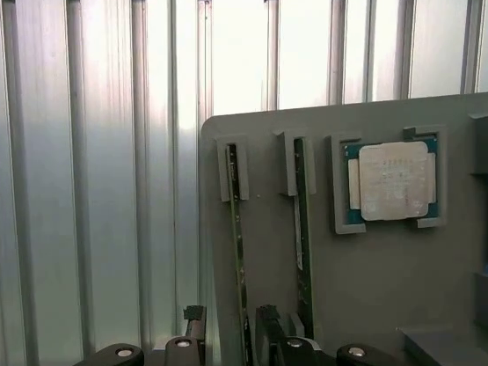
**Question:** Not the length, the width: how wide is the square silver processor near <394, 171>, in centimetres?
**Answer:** 4.1cm

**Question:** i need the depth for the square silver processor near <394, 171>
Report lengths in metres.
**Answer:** 0.193m

